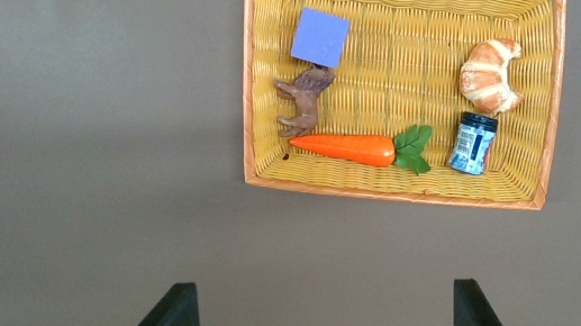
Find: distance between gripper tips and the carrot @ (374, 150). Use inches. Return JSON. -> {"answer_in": 16.7}
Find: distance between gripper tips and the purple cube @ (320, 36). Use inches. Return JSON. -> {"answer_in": 16.0}
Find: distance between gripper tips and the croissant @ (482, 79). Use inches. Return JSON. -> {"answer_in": 17.6}
